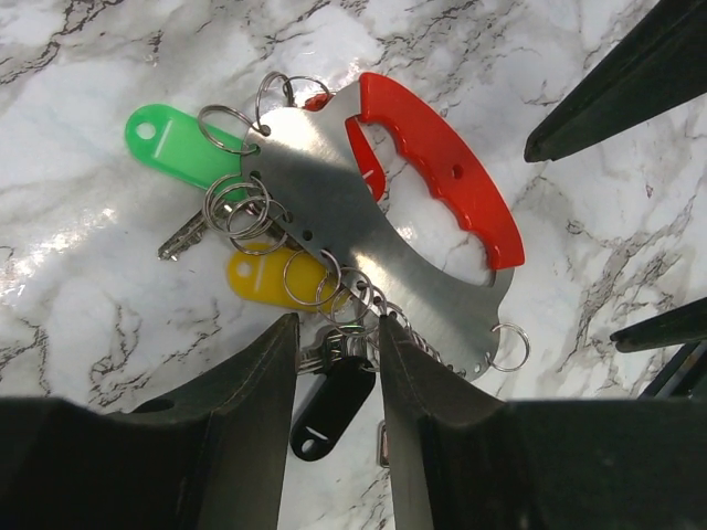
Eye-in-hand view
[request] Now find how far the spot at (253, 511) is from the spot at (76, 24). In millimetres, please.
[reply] Approximately 155 millimetres
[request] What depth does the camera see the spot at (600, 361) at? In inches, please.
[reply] Approximately 10.0 inches
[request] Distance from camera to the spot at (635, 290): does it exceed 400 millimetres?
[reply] No
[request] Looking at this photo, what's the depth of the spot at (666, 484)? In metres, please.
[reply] Approximately 0.030 metres
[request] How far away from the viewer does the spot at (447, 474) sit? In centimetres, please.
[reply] Approximately 5.2 centimetres
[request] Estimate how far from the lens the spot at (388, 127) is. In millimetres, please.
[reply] Approximately 183 millimetres
